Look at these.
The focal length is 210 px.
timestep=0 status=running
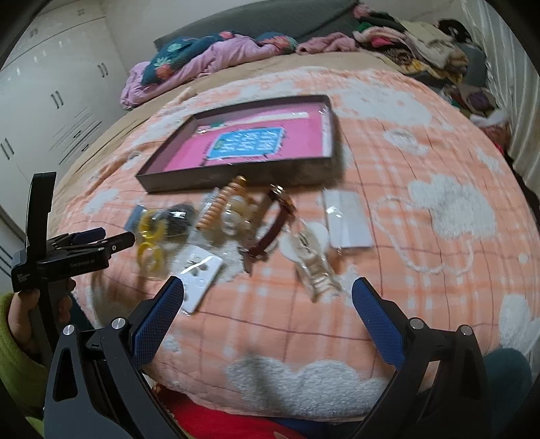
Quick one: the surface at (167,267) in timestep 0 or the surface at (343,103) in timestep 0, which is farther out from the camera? The surface at (343,103) in timestep 0 is further away.
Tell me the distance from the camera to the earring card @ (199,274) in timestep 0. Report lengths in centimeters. About 19.3 cm.
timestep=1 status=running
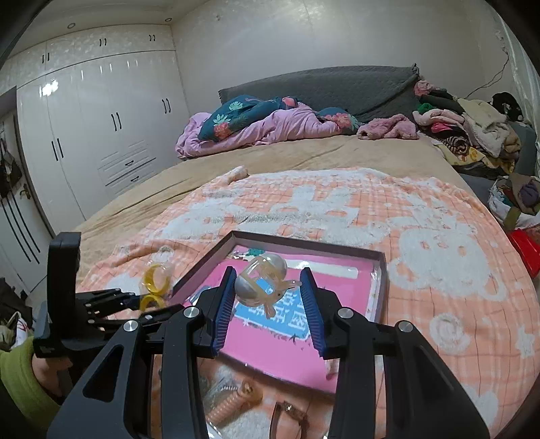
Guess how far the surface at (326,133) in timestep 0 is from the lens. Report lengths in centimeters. The surface at (326,133) in timestep 0 sits about 30.5 cm away.
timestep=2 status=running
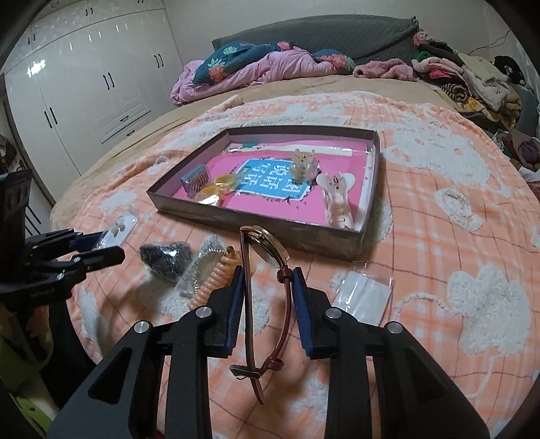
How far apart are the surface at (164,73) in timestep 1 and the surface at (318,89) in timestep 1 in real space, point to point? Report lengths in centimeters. Looks like 208.8 cm.
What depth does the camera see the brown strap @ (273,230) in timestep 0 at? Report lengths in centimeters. Maybe 20.2 cm.
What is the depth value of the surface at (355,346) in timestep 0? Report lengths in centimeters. 13.2 cm, roughly.
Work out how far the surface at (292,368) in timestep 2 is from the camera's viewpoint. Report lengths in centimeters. Around 12.4 cm.
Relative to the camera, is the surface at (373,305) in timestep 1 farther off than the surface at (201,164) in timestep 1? no
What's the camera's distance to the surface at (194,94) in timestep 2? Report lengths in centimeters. I'd say 135.9 cm.
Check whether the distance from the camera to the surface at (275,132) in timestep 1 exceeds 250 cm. no
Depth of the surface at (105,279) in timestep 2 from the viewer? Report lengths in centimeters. Depth: 22.8 cm.
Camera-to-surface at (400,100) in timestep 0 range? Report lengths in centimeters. Close to 35.6 cm.
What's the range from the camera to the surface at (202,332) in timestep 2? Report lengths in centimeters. It's 6.9 cm away.
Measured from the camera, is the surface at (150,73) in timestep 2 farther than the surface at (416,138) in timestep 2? yes
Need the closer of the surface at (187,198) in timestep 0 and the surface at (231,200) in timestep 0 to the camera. The closer one is the surface at (231,200) in timestep 0.
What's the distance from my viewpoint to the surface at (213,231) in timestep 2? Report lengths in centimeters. Depth: 23.9 cm.
